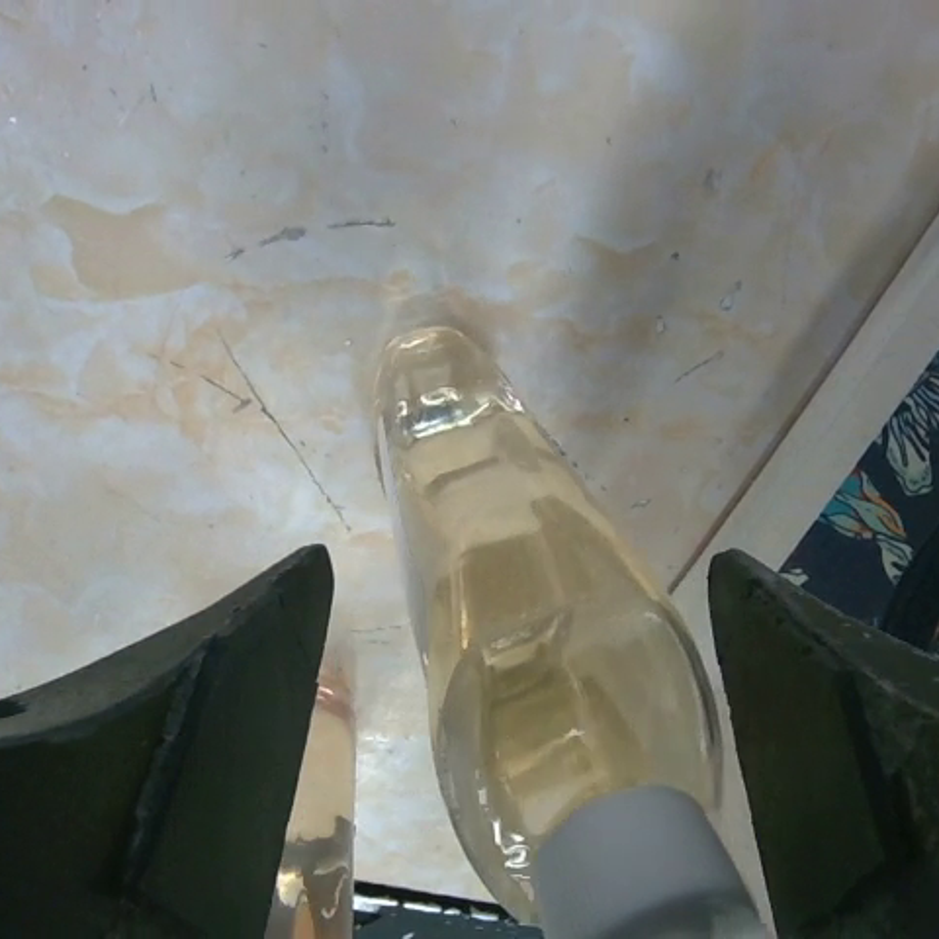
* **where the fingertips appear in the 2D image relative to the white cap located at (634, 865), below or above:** Above.
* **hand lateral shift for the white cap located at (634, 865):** 0.015 m right.
